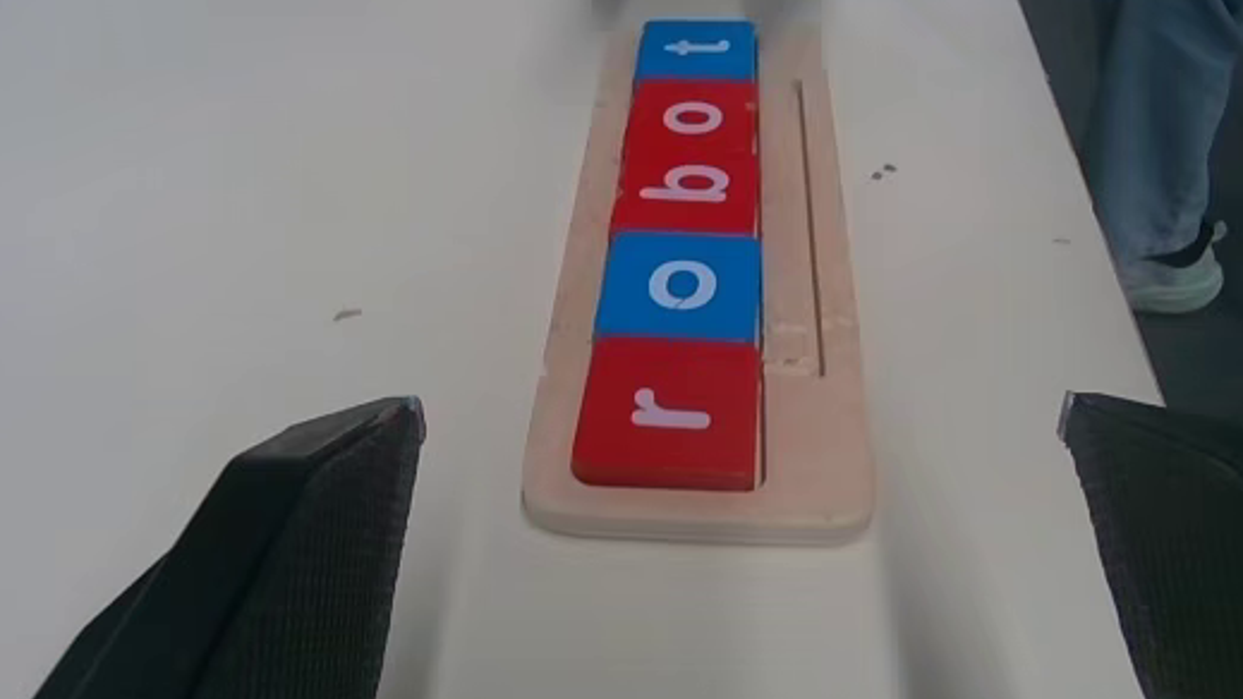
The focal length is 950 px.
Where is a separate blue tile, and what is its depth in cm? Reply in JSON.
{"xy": [671, 283], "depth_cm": 19.0}
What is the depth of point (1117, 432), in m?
0.094
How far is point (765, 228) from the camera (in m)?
0.212
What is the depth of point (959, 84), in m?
0.260
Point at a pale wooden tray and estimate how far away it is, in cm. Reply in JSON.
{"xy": [815, 499], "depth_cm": 16.0}
